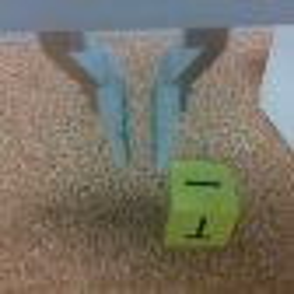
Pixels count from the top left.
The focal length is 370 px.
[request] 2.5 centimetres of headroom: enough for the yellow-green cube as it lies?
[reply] no
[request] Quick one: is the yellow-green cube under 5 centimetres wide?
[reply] yes
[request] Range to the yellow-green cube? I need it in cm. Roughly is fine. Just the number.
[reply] 19
